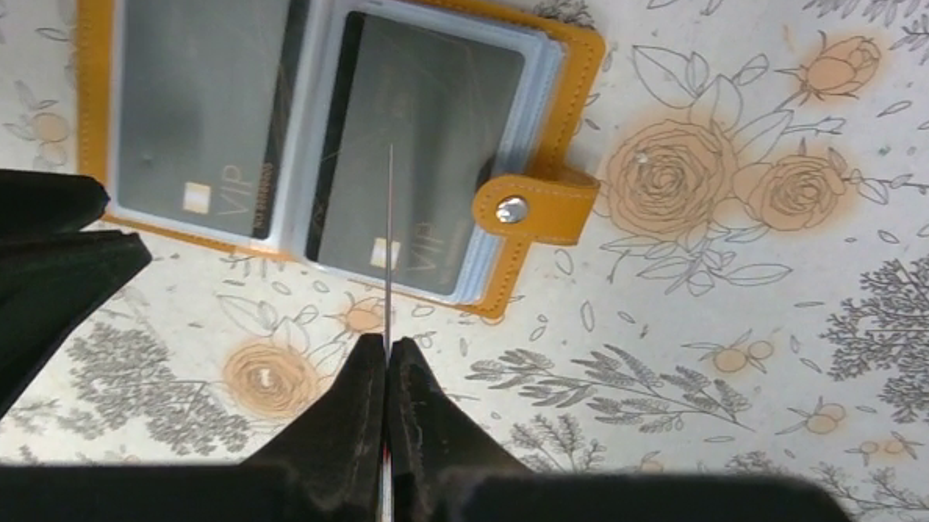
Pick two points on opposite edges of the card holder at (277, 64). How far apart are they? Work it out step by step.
Physical size ~ 17.0 cm
Opposite edges: (78, 54), (595, 184)
Size in pixels = sqrt((595 - 78)**2 + (184 - 54)**2) = 533 px
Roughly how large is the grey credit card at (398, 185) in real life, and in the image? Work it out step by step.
Physical size ~ 8.3 cm
Opposite edges: (375, 277), (437, 33)
Size in pixels = sqrt((437 - 375)**2 + (277 - 33)**2) = 252 px
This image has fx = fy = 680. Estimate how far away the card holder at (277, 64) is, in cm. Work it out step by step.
Distance from the camera = focal length * physical size / size in pixels = 680 * 17.0 / 533 = 21.7 cm
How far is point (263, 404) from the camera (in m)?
0.290
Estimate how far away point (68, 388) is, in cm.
30.0
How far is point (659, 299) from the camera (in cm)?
24.1
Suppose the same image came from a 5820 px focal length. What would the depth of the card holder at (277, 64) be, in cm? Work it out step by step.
Distance from the camera = focal length * physical size / size in pixels = 5820 * 17.0 / 533 = 185.6 cm
